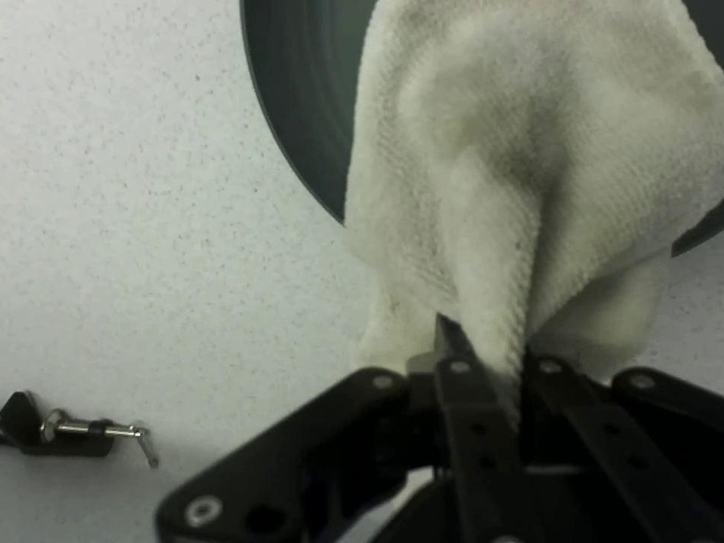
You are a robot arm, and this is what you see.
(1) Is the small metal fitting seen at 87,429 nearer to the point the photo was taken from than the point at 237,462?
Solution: No
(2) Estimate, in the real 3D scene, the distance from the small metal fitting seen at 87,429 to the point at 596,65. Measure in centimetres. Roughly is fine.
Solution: 48 cm
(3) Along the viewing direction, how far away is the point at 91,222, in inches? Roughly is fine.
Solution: 15 in
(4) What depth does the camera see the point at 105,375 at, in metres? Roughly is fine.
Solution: 0.45 m
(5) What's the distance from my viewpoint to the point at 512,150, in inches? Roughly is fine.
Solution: 6 in
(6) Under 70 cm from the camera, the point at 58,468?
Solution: Yes
